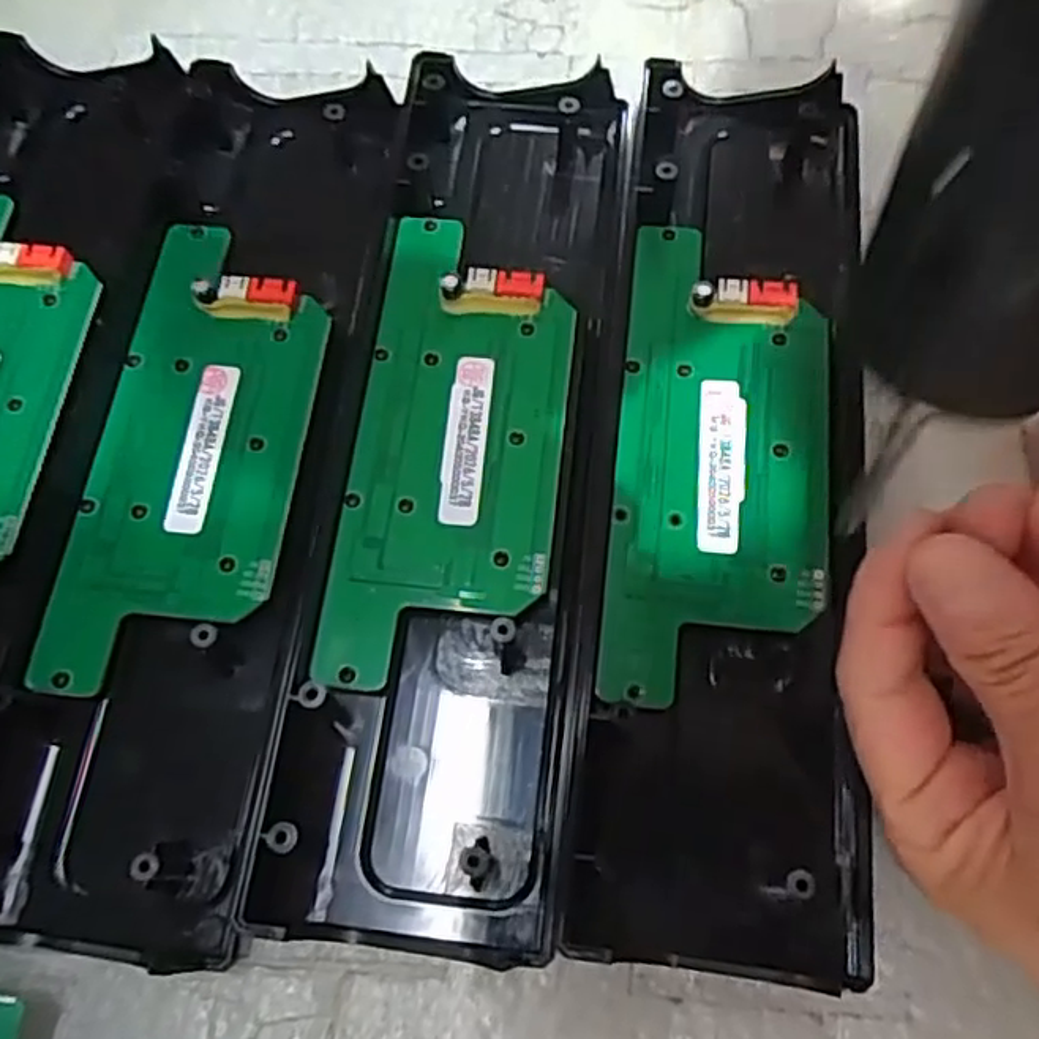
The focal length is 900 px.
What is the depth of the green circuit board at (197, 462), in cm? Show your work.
Edge pixels: (227, 229), (78, 698)
True size ≈ 13.0 cm
Size in pixels = sqrt((227 - 78)^2 + (698 - 229)^2) = 492 px
Distance from the camera = focal length * true size / size in pixels = 900 * 13.0 / 492 = 23.8 cm
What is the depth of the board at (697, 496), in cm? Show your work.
Edge pixels: (697, 229), (654, 709)
True size ≈ 12.6 cm
Size in pixels = sqrt((697 - 654)^2 + (709 - 229)^2) = 482 px
Distance from the camera = focal length * true size / size in pixels = 900 * 12.6 / 482 = 23.5 cm
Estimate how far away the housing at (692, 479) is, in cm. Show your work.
Edge pixels: (767, 91), (714, 970)
True size ≈ 22.9 cm
Size in pixels = sqrt((767 - 714)^2 + (970 - 91)^2) = 881 px
Distance from the camera = focal length * true size / size in pixels = 900 * 22.9 / 881 = 23.4 cm
